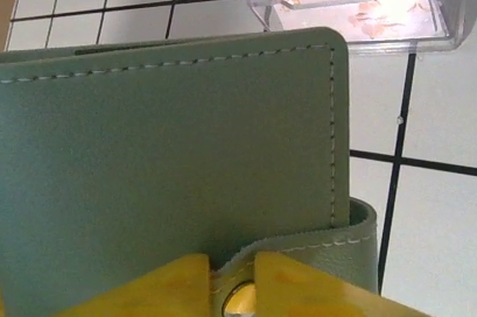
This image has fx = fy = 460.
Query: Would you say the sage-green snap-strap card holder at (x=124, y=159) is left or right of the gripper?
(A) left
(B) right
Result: (A)
